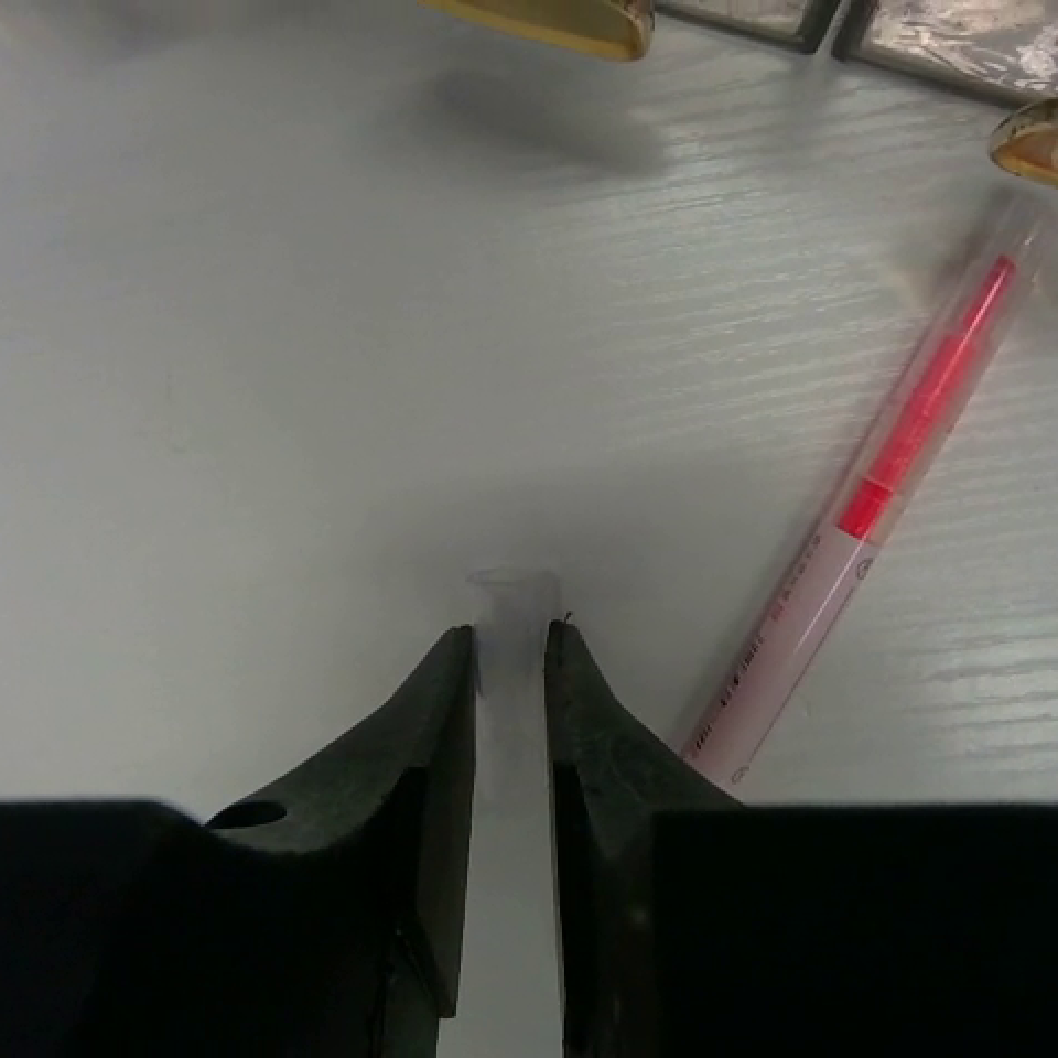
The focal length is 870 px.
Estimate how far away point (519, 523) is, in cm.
15.1
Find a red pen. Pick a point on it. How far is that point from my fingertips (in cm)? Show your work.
Where the fingertips would meet: pixel (513, 648), depth ≈ 14.9 cm
Red pen: pixel (924, 406), depth ≈ 13.2 cm
Ahead = object depth - fingertip depth = 13.2 - 14.9 = -1.7 cm
Right of the fingertips ≈ 6.3 cm
Down from the fingertips ≈ -3.9 cm
Distance = √(ahead² + right² + down²) = √((-1.7)² + 6.3² + (-3.9)²) = 7.6 cm
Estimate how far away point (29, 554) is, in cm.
17.0
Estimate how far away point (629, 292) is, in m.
0.140
